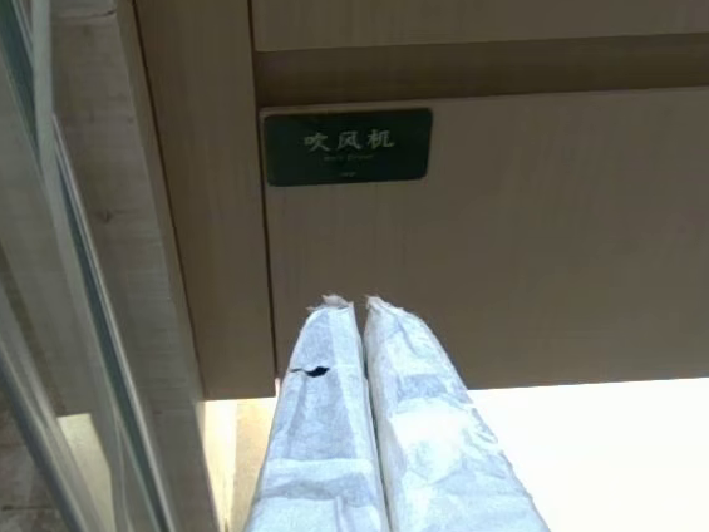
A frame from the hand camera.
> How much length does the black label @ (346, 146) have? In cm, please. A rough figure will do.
10 centimetres
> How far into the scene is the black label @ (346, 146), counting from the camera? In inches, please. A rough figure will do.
19 inches
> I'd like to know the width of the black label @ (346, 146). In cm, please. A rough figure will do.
5 centimetres
